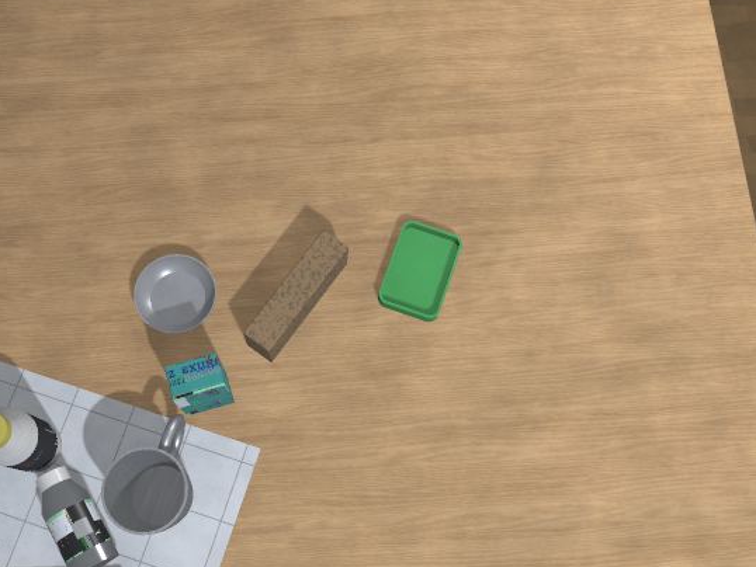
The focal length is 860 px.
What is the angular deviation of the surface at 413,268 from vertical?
about 90°

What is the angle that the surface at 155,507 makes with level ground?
about 0°

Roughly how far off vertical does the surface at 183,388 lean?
about 89°

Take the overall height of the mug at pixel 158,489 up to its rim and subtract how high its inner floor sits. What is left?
about 8.3 cm

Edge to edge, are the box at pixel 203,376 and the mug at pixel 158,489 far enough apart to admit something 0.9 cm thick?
no

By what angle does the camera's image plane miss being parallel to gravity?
about 73°

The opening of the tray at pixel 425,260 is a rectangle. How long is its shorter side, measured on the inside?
about 5.7 cm

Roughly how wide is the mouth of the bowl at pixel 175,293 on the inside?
about 7.9 cm

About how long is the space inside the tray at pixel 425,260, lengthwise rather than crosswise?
about 8.7 cm

